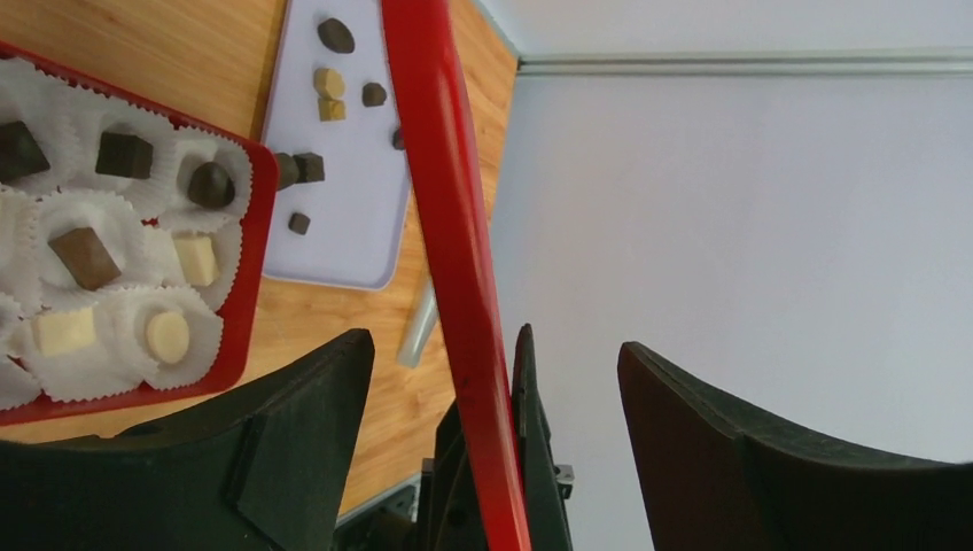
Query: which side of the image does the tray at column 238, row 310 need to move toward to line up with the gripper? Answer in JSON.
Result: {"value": "right"}
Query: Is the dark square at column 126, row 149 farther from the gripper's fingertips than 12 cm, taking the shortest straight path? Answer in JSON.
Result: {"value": true}
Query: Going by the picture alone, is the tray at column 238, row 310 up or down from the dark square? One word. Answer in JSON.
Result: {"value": "down"}
